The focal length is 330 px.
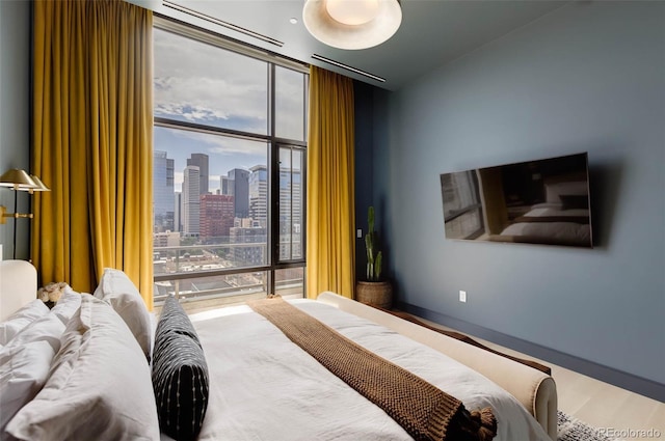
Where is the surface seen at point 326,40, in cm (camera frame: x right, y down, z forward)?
(-3, -104, 188)

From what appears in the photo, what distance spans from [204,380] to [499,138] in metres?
3.15

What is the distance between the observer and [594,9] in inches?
97.4

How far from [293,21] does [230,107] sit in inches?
49.1

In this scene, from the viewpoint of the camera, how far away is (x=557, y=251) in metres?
2.69

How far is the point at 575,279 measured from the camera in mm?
2572

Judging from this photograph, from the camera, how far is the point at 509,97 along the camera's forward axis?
3010 millimetres

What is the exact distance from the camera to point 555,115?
2.69m

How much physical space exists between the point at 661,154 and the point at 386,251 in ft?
9.20

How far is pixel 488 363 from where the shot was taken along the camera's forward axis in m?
1.42

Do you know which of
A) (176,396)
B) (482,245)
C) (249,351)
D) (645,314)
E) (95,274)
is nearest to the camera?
(176,396)

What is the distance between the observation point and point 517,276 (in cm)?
295

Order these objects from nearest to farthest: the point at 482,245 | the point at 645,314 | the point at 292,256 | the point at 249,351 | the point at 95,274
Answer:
the point at 249,351
the point at 645,314
the point at 95,274
the point at 482,245
the point at 292,256

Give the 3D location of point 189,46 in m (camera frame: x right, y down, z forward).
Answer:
(-1.49, -1.82, 3.39)

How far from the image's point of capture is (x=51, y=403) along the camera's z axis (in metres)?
0.66

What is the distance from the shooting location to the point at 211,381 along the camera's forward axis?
49.5 inches

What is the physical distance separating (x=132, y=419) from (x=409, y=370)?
3.21 feet

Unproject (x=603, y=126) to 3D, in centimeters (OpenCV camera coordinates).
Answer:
(202, -70, 242)

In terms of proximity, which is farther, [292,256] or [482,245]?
[292,256]

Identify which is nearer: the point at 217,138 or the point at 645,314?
the point at 645,314

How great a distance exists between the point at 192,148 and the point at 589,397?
3.96 meters

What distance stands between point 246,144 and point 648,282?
3729 mm
